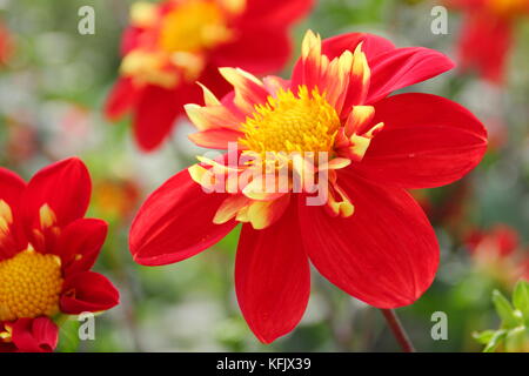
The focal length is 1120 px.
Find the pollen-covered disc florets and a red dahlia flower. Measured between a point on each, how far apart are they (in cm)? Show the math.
Pollen-covered disc florets: at (292, 123), depth ≈ 30.1 cm
Red dahlia flower: at (353, 176), depth ≈ 29.6 cm
Gap across the image ≈ 2.1 cm
Depth gap = 30.1 - 29.6 = 0.5 cm
Total distance = sqrt(gap across the image^2 + depth gap^2) = sqrt(2.1^2 + 0.5^2) = 2.2 cm
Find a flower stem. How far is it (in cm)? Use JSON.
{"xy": [397, 330], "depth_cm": 29.6}
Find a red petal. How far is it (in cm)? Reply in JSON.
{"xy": [373, 244], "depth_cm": 28.6}
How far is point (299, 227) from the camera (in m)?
0.30
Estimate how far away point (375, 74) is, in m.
0.30
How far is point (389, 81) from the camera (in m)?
0.29
